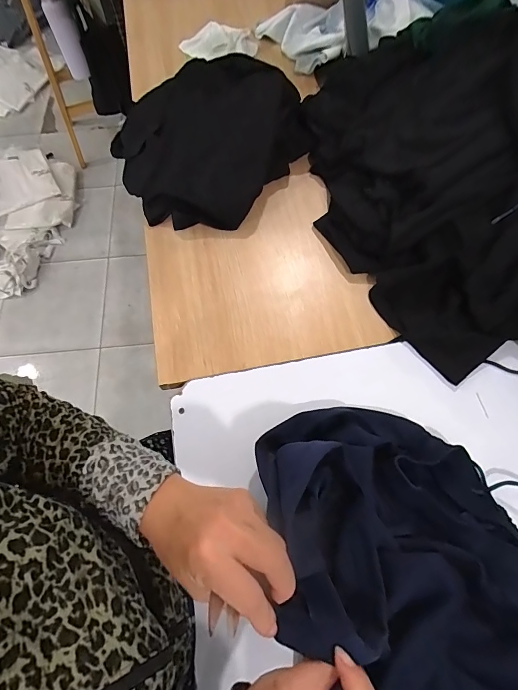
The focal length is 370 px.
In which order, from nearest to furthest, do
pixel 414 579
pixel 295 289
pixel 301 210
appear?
pixel 414 579
pixel 295 289
pixel 301 210

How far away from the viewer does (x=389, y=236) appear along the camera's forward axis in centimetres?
55.2

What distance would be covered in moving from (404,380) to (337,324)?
0.399 feet

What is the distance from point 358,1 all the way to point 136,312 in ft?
3.512

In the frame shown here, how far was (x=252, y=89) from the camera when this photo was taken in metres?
0.646

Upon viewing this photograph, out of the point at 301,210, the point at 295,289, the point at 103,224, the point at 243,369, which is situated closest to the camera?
the point at 243,369

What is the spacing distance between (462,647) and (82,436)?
16.32 inches

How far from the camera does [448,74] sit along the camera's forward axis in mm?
580

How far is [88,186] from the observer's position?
158.5 cm

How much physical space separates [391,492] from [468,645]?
0.474 ft

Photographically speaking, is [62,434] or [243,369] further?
[243,369]

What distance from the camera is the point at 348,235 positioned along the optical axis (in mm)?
595

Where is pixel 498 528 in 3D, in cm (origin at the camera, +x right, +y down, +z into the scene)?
(25.9, 19.7, 42.6)

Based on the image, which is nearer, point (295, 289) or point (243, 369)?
point (243, 369)

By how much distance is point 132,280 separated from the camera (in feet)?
4.681

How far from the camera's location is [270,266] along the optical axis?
611mm

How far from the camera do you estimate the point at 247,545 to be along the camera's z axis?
0.261 m

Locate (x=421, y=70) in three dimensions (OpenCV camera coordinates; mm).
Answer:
(277, -469, 626)

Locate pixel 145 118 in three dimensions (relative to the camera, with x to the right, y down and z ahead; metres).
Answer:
(-0.214, -0.428, 0.677)

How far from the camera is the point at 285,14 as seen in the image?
0.844 meters

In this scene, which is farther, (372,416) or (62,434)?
(372,416)

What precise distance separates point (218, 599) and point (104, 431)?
0.170 m

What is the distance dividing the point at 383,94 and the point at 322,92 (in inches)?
4.80
